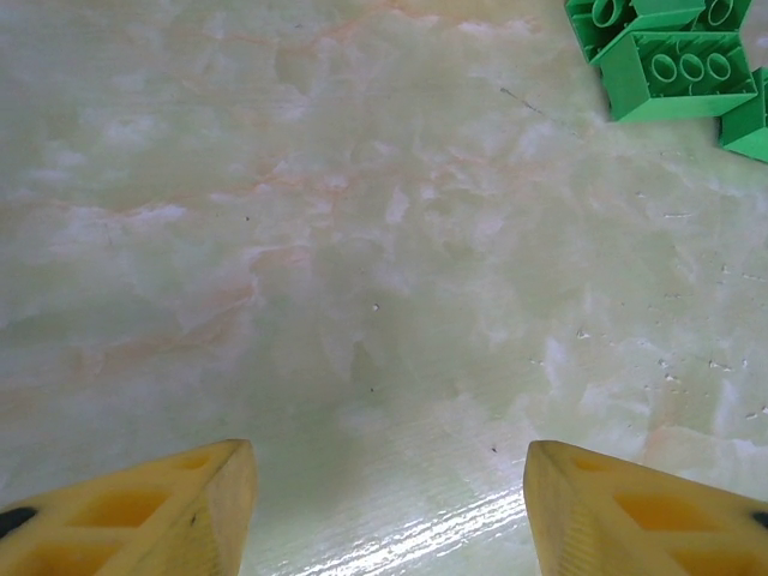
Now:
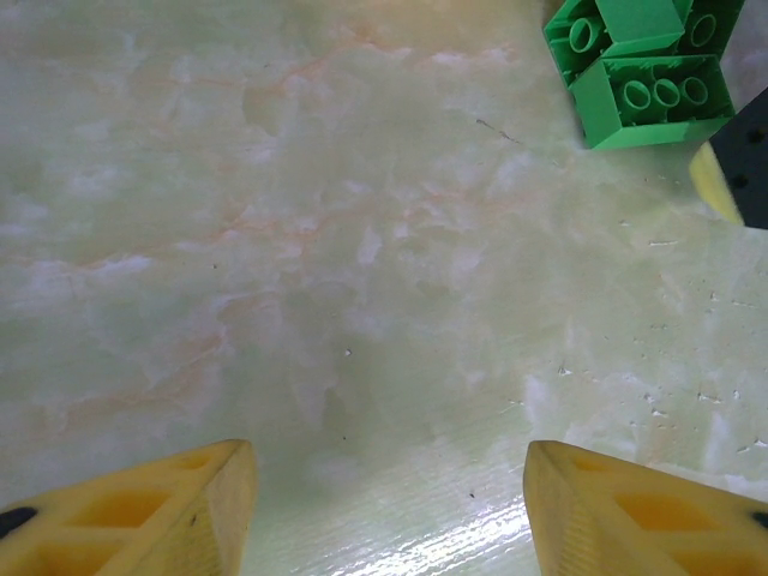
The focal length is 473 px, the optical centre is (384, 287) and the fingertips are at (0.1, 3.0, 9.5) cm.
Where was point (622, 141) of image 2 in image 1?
[644, 113]
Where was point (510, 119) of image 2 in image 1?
[533, 89]
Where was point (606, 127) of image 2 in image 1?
[633, 99]
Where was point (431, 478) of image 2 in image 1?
[455, 431]
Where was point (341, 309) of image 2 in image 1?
[369, 265]
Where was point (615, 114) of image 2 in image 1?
[643, 85]
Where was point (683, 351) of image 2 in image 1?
[695, 319]
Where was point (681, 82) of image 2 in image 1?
[705, 57]
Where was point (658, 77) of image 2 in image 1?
[683, 52]
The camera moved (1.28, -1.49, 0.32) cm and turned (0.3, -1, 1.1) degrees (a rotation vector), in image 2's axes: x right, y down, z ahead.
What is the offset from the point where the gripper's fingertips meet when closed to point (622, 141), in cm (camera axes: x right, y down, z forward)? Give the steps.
In image 1: (644, 113)
Lens distortion: small
Corrected for the turn = (644, 113) rotated by (-0.3, 1, -1.1) degrees = (651, 109)
Parallax in y = 109 − 141 = -32 px
Pixels from centre = 109 − 287 = -178 px
Depth = (focal length × move down − pixels from centre × move ahead) / parallax = (473 × (-1.49) − (-178) × 0.32) / (-32) = (-704.77 − (-56.96)) / (-32) = -647.81 / (-32) = 20.2 cm
Right of the camera ≈ 10.3 cm
Down from the camera ≈ -6.3 cm
From the fingertips = (right, down, depth) − fingertips = (10.3, -6.3, 20.2) − (0.1, 3.0, 9.5) = (10.2, -9.3, 10.7) cm
If I closed now, would that point be between the fingertips? no
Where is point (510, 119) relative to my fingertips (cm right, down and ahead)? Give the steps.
In image 1: (533, 89)
Lens distortion: small
Corrected for the turn = (533, 89) rotated by (-0.3, 1, -1.1) degrees = (538, 88)
Parallax in y = 88 − 119 = -31 px
Pixels from centre = 88 − 287 = -199 px
Depth = (focal length × move down − pixels from centre × move ahead) / parallax = (473 × (-1.49) − (-199) × 0.32) / (-31) = (-704.77 − (-63.68)) / (-31) = -641.09 / (-31) = 20.7 cm
Right of the camera = (x − centre x) × depth / focal length = (510 − 384) × 20.7 / 473 = 5.5 cm
Down from the camera = (y − centre y) × depth / focal length = (119 − 287) × 20.7 / 473 = -7.4 cm
From the fingertips = (right, down, depth) − fingertips = (5.5, -7.4, 20.7) − (0.1, 3.0, 9.5) = (5.4, -10.4, 11.2) cm
If I closed now, would that point be between the fingertips? no
